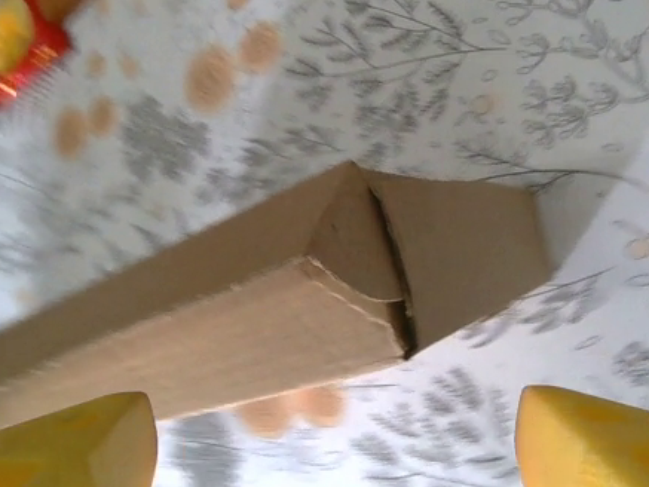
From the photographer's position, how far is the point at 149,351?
0.541 ft

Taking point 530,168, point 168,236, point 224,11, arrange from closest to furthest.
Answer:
1. point 530,168
2. point 224,11
3. point 168,236

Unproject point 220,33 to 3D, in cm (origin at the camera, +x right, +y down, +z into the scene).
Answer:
(-6.3, -12.8, 34.5)

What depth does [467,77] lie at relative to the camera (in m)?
0.262

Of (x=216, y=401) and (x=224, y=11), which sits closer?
(x=216, y=401)

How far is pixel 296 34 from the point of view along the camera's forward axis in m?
0.314

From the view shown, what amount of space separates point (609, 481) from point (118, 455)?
0.062 meters

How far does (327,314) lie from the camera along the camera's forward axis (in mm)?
132

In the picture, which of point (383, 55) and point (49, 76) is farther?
point (49, 76)

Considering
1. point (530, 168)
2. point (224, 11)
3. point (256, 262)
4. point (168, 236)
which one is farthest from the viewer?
point (168, 236)

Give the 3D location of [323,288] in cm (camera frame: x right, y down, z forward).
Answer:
(0.0, 0.9, 12.3)

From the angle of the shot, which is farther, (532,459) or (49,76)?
(49,76)

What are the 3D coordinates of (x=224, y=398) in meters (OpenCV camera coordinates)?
(-0.028, 0.044, 0.168)

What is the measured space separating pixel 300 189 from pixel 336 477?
0.711 feet

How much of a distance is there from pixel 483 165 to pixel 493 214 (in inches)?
2.60

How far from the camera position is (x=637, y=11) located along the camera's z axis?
0.222 meters

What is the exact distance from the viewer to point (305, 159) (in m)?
0.315

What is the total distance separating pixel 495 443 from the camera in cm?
26.5

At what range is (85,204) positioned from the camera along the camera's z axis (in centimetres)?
42.4

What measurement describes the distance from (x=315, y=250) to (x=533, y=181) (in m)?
0.165

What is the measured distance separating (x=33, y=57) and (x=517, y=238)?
391 mm

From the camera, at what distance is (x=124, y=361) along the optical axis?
174mm

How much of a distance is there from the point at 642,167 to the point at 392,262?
0.480 ft
